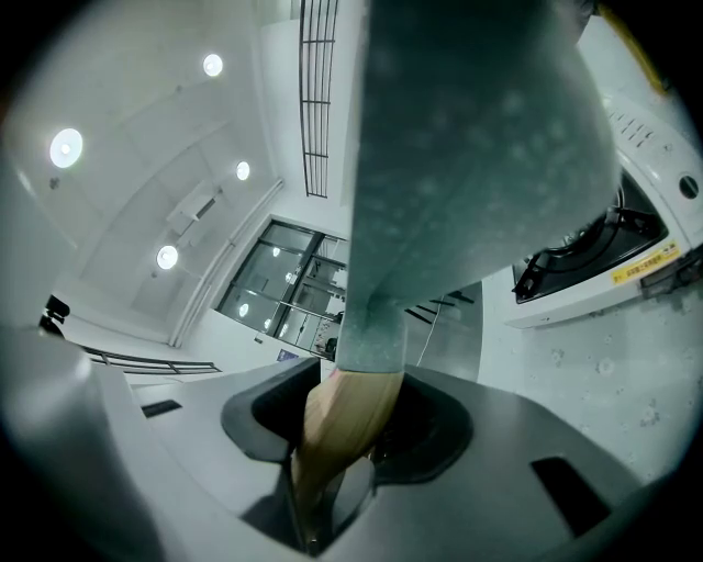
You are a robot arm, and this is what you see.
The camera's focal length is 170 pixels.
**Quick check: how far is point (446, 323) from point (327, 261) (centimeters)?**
about 364.6 centimeters

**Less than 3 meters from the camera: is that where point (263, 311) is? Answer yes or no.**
no

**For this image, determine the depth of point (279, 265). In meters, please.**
about 4.577 meters

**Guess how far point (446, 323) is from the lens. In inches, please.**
about 65.9 inches

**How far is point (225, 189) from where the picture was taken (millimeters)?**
about 3569 millimeters

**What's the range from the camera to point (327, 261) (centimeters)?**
about 472.0 centimeters

